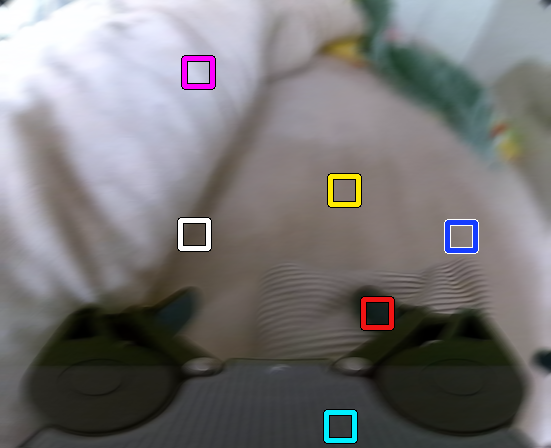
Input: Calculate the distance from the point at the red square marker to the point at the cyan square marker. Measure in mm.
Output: 78
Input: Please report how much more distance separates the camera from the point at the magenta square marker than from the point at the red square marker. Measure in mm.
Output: 20
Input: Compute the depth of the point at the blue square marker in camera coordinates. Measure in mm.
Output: 285
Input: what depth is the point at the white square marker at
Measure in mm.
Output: 177
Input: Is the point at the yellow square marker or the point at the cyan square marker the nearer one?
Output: point at the cyan square marker
